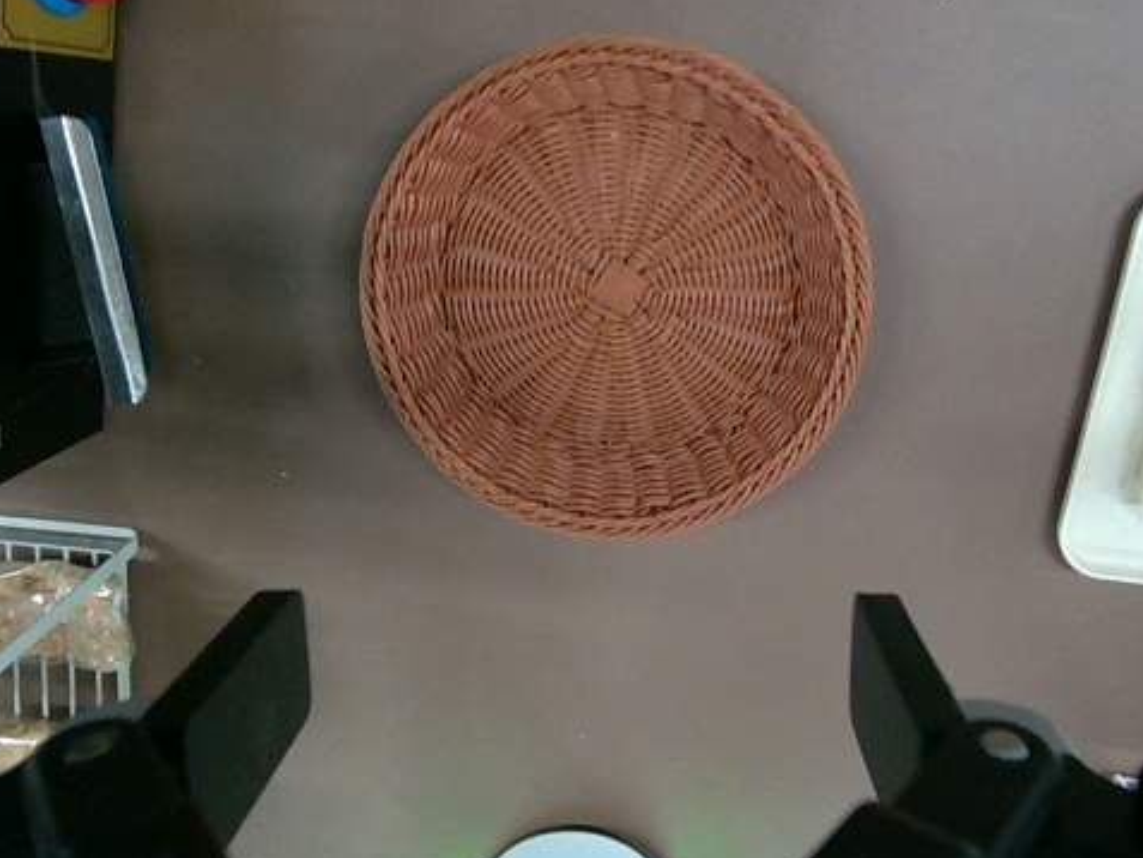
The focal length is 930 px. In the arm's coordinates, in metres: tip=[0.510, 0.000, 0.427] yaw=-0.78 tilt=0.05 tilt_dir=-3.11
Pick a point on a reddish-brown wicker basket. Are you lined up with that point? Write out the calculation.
Reddish-brown wicker basket: pixel (617, 288)
Going straight down, the gripper lands at: (653, 261)
Gap right in the picture ≈ -0.023 m
Gap up in the picture ≈ -0.017 m
Picture right, in the arm's axes = (cos(yaw), sin(yaw)) = (cos(-0.78), sin(-0.78)) = (0.711, -0.703)
Picture up, in the arm's axes = (-sin(yaw), cos(yaw)) = (0.703, 0.711)
Move = gap right · picture right + gap up · picture up = -0.023 · (0.711, -0.703) + (-0.017) · (0.703, 0.711) = (-0.028, 0.004) m
Target = tip + move = (0.510, 0.000) + (-0.028, 0.004) = (0.482, 0.004) m
Distance to move = √((-0.028)² + 0.004²) = 0.028 m
Lined up (within 0.02 m)? 0.028 ≥ 0.02, so no
